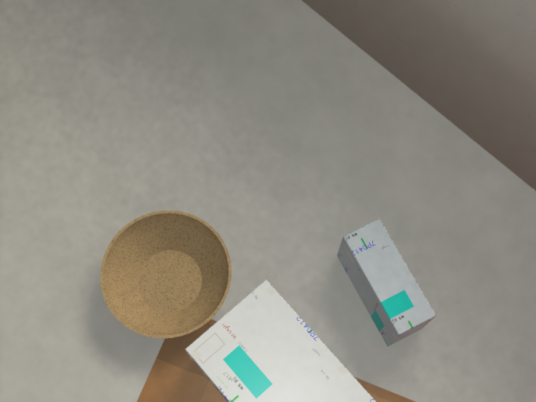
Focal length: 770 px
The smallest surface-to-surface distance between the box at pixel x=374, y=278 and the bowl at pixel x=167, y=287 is 0.130 metres.
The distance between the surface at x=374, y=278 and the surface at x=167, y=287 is 0.252 metres.
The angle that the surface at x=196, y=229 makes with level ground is 53°.
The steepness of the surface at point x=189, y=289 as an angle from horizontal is 0°.
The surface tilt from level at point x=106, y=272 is 60°.
